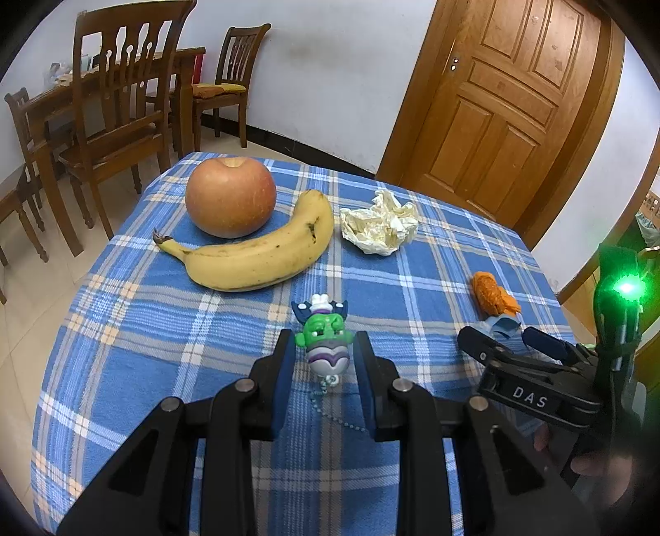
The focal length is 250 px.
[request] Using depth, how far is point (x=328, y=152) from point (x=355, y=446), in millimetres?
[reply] approx. 1550 millimetres
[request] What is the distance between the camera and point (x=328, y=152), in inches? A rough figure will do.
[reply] approx. 56 inches
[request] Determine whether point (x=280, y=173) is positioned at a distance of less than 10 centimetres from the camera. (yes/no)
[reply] no
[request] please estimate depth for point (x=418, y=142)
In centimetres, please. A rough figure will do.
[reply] approx. 131 centimetres
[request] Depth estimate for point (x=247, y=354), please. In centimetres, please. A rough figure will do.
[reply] approx. 14 centimetres
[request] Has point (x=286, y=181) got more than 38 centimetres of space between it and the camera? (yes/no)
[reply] no
